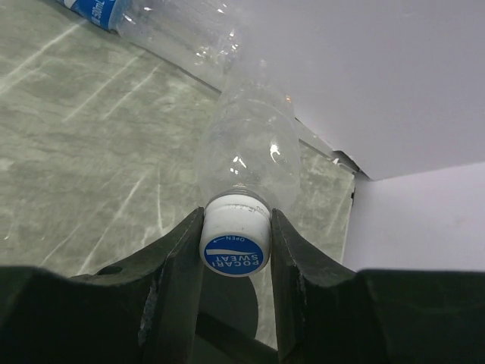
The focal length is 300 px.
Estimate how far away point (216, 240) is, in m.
0.12
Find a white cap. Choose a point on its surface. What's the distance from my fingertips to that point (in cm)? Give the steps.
Where the fingertips would meet: pixel (237, 217), depth ≈ 14.9 cm
White cap: pixel (235, 246), depth ≈ 11.9 cm
Ahead = object depth − fingertip depth = 11.9 − 14.9 = -3.0 cm
Right of the fingertips ≈ 0.0 cm
Down from the fingertips ≈ 0.8 cm
Total distance = √(ahead² + right² + down²) = √((-3.0)² + 0.0² + 0.8²) = 3.1 cm
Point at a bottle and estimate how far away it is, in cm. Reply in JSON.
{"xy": [248, 153], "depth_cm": 15.6}
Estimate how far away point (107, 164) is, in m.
0.23
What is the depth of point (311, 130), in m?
0.35
